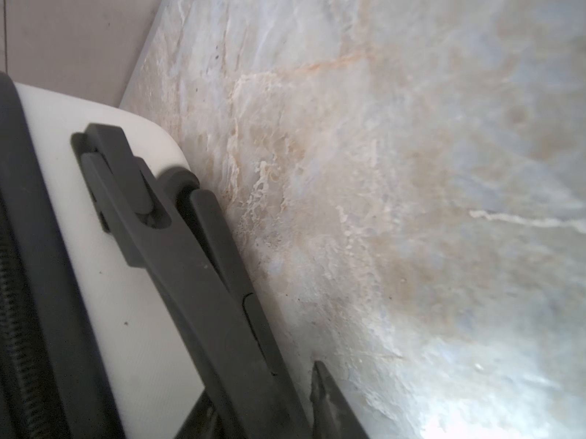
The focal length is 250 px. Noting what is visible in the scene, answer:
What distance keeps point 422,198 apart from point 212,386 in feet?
0.302

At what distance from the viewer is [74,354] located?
0.254ft

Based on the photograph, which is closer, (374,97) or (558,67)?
(558,67)

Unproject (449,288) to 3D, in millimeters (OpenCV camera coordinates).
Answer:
(57, 24, 96)

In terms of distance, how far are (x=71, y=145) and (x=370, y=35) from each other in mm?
130

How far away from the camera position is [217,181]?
6.29 inches

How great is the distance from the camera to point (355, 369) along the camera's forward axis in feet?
0.398

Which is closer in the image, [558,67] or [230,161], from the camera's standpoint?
[558,67]

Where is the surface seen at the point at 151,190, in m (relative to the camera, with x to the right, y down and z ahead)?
(-0.055, -0.011, 0.091)

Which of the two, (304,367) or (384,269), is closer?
(384,269)

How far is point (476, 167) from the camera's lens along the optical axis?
8.8 cm

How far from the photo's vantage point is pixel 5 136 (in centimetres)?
8.5

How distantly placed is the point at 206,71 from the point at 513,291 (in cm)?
17.7

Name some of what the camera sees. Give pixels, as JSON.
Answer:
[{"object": "flat black plastic handle", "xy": [193, 273]}]

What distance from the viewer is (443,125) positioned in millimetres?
91

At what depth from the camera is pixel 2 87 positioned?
0.297ft

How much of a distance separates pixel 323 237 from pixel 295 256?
0.021 m

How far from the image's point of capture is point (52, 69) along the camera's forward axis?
0.651 feet
